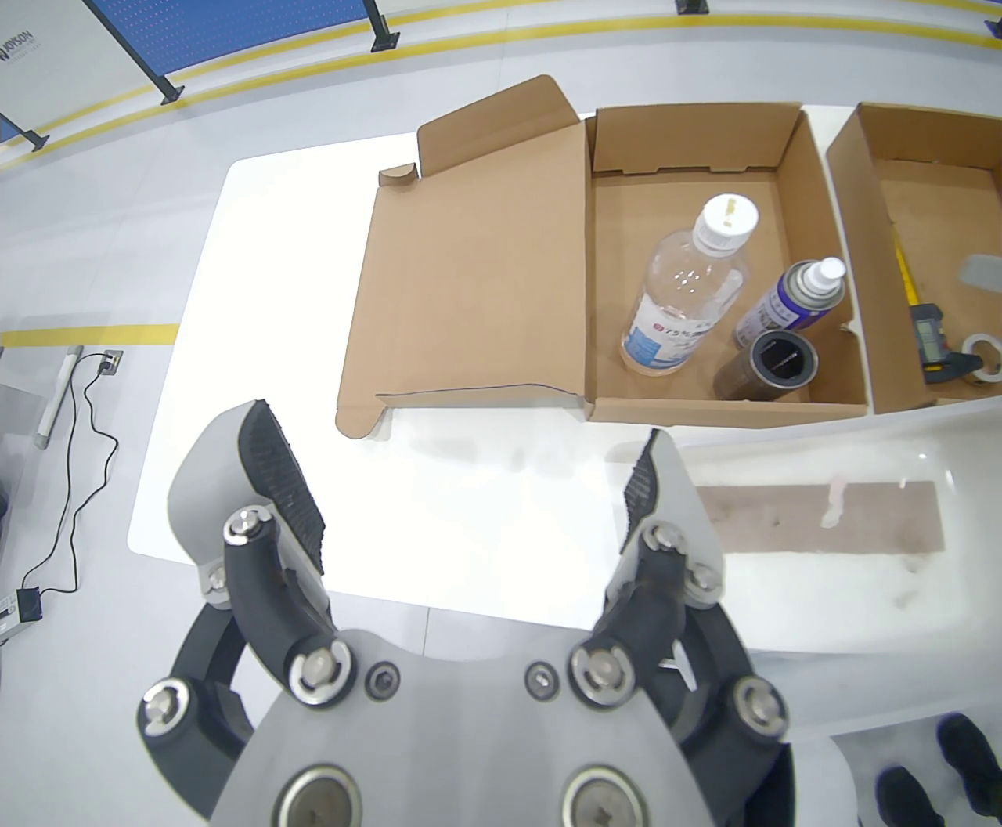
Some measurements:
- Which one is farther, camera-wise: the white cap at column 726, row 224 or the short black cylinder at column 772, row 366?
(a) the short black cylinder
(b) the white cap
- (a) the short black cylinder
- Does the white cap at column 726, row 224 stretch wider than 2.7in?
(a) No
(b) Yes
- (a) No
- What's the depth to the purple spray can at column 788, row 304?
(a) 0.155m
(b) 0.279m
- (b) 0.279m
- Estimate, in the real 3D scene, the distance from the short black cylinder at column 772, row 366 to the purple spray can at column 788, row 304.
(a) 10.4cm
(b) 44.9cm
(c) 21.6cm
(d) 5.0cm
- (d) 5.0cm
